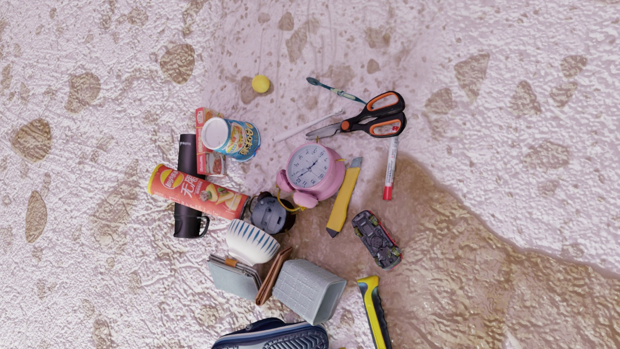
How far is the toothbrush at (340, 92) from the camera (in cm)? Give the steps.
Edge pixels: (306, 78), (366, 103)
True span across the view ~ 13.7 cm
Span in the image = sqrt((366 - 306)**2 + (103 - 78)**2) = 65 px
Focal length ~ 440 px
Distance = focal length * true span / span in the image = 440 * 13.7 / 65 = 92.7 cm
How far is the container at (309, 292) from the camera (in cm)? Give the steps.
Edge pixels: (277, 276), (336, 306)
True span across the view ~ 13.2 cm
Span in the image = sqrt((336 - 277)**2 + (306 - 276)**2) = 66 px
Distance = focal length * true span / span in the image = 440 * 13.2 / 66 = 88.0 cm
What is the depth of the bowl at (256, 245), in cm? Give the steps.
Edge pixels: (226, 229), (273, 256)
True span across the view ~ 11.3 cm
Span in the image = sqrt((273 - 226)**2 + (256 - 229)**2) = 54 px
Distance = focal length * true span / span in the image = 440 * 11.3 / 54 = 92.1 cm
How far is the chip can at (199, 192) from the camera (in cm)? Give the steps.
Edge pixels: (150, 176), (244, 210)
True span across the view ~ 22.2 cm
Span in the image = sqrt((244 - 150)**2 + (210 - 176)**2) = 100 px
Distance = focal length * true span / span in the image = 440 * 22.2 / 100 = 97.7 cm
